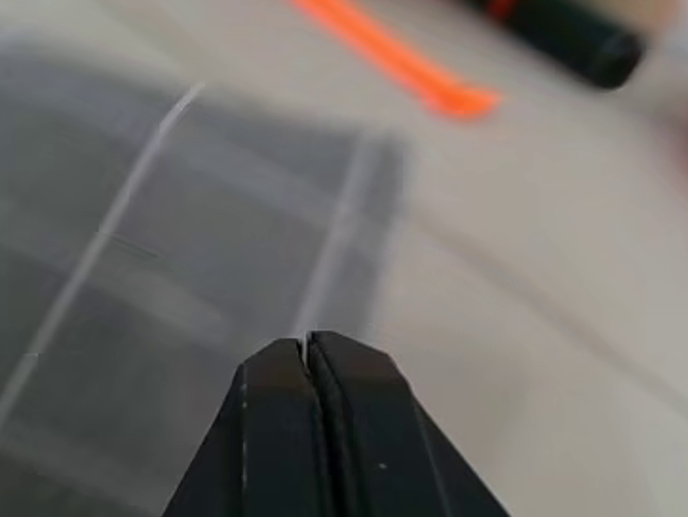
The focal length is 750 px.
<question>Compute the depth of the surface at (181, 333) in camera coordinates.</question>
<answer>around 0.13 m</answer>
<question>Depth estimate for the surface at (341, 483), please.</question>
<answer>around 0.06 m</answer>
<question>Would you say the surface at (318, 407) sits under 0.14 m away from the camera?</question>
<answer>yes</answer>
